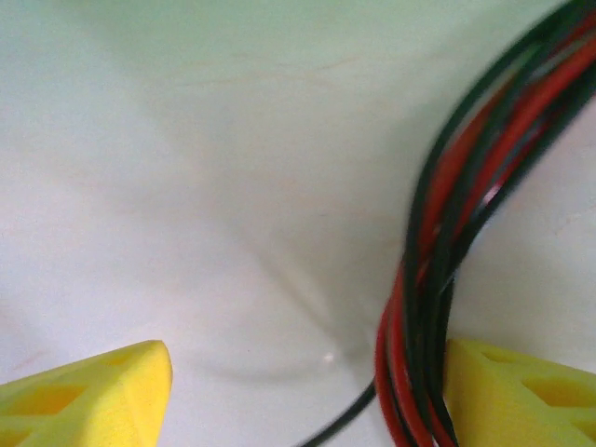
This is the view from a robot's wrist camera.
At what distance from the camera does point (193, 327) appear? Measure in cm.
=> Roughly 12.5 cm
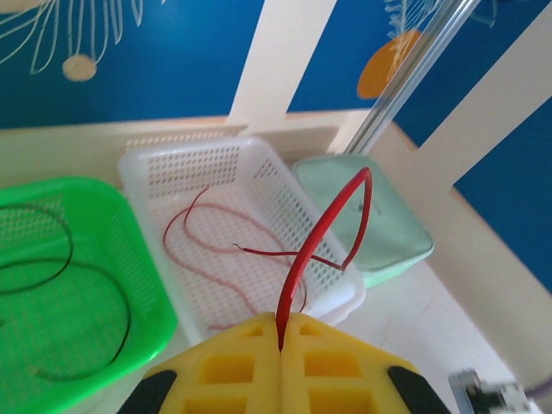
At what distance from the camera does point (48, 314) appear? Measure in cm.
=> Roughly 42.2 cm
